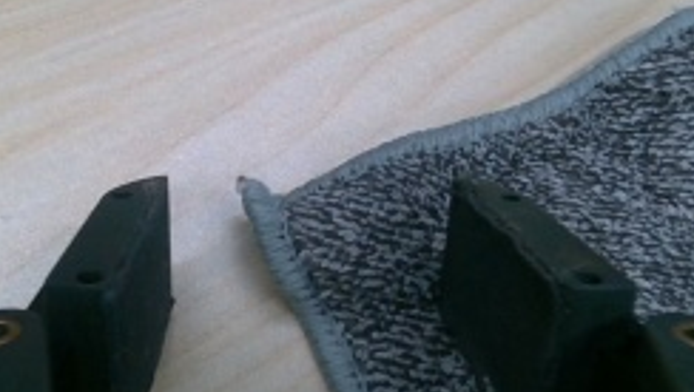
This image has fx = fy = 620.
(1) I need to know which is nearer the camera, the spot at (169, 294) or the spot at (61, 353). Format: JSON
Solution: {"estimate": "spot at (61, 353)"}
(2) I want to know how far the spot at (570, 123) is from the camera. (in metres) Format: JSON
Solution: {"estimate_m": 0.123}
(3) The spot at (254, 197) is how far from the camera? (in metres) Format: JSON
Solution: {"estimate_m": 0.113}
